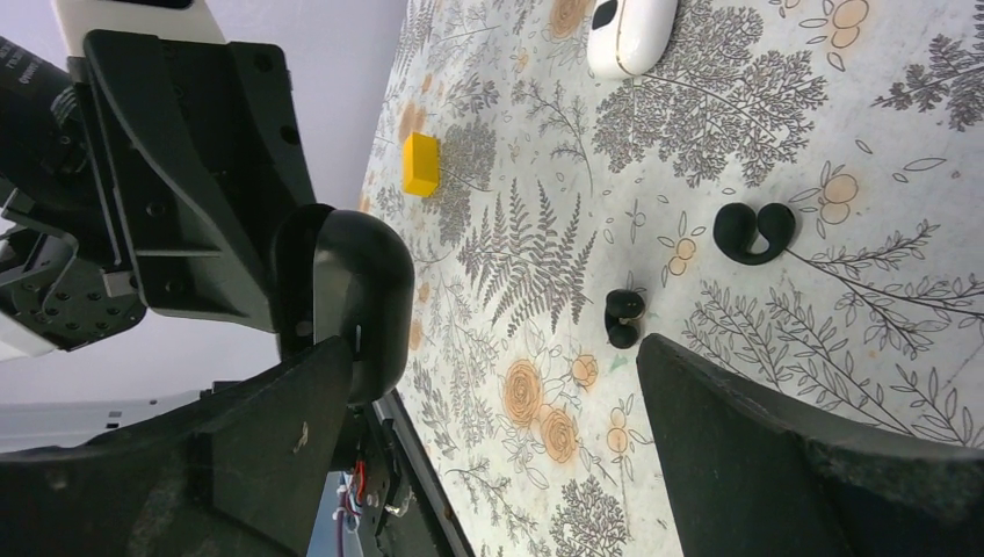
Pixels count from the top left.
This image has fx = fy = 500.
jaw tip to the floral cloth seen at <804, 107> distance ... 5.4 inches
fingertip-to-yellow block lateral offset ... Left by 2.6 inches
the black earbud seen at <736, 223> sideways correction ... Right by 3.4 inches
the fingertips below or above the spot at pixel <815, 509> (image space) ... Above
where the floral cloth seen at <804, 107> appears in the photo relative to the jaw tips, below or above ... Above
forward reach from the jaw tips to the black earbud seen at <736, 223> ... 2.0 inches
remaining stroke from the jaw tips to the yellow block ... 10.8 inches
